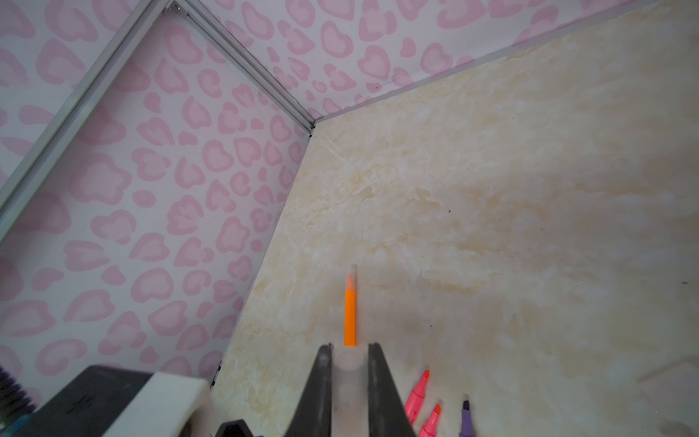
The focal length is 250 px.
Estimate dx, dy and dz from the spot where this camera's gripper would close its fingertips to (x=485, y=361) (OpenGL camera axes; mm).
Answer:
(143, -86, -157)

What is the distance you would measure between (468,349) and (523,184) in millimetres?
192

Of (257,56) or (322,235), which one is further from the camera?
(257,56)

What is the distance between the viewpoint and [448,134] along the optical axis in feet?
1.285

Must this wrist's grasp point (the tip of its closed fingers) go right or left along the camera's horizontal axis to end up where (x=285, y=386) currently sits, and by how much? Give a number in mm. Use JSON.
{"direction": "left", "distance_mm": 101}

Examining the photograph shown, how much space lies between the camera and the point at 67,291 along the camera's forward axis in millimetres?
432

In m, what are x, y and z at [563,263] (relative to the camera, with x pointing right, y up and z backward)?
(0.214, -0.041, -0.242)

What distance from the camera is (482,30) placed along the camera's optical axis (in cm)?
39.8

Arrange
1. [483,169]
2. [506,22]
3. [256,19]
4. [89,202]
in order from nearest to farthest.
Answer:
[483,169]
[506,22]
[89,202]
[256,19]

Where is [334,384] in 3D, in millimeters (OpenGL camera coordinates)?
(-4, -50, -79)

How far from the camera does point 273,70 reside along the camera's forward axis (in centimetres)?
63.0

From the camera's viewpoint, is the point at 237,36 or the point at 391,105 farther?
the point at 237,36

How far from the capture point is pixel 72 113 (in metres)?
0.405

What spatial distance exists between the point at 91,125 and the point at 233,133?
25.2 centimetres

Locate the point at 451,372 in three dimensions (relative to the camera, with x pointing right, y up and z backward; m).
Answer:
(0.113, -0.156, -0.266)

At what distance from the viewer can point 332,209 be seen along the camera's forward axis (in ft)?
1.643

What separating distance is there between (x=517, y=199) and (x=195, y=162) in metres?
0.625

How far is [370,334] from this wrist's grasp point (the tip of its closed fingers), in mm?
270

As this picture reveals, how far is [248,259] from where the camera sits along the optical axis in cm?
66.2

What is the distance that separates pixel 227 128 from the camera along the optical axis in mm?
608

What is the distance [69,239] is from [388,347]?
56.8cm

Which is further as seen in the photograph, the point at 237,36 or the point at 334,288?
the point at 237,36

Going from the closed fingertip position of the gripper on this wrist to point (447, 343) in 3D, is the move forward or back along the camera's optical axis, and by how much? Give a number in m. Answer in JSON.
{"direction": "forward", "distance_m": 0.184}

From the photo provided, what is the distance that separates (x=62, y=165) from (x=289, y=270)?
16.66 inches

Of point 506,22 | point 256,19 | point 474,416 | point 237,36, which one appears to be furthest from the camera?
point 237,36

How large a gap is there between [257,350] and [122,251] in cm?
32.4

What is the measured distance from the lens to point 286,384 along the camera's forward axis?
1.314 ft
